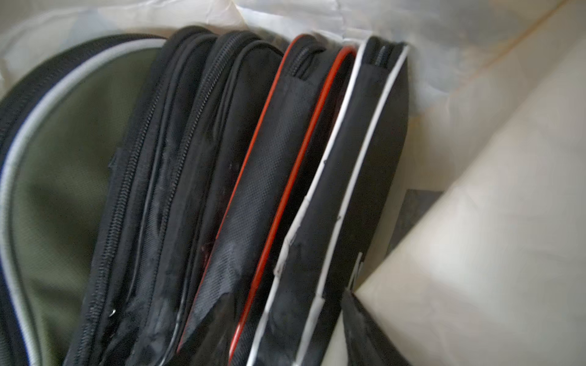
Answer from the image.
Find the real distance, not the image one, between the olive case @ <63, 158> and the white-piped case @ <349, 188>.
approx. 14.5 cm
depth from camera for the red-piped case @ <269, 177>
approx. 9.9 cm
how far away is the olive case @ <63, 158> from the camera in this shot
approx. 10.5 cm
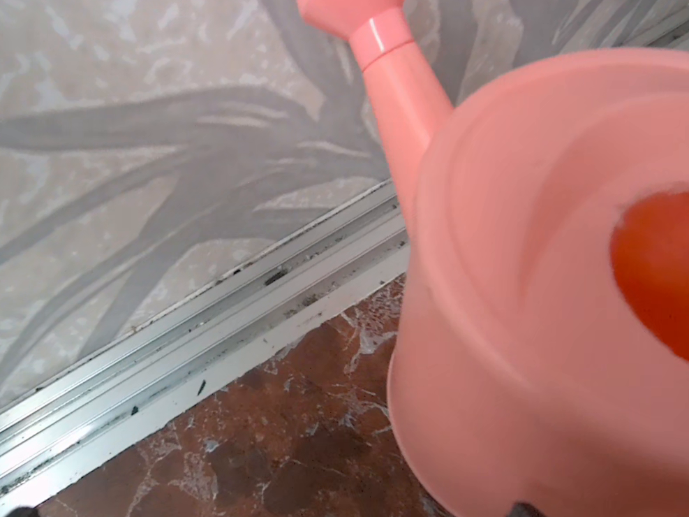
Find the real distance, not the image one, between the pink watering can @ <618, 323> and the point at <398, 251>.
approx. 17.5 cm
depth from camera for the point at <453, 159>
approx. 11.0 cm
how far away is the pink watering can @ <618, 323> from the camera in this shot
approx. 9.1 cm
